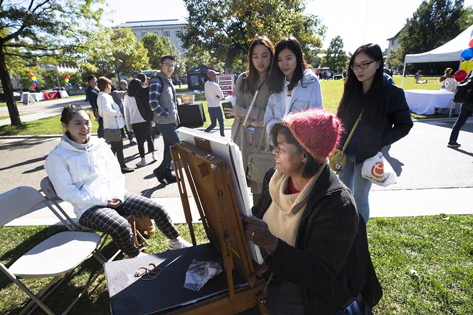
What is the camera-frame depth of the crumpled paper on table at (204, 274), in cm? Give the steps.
Edge pixels: (186, 271), (222, 271)
True size across the view: about 19.5 cm
Size in pixels = 222 - 186 = 36 px
Focal length: about 260 px
Depth = focal length * true size / size in pixels = 260 * 19.5 / 36 = 140.8 cm
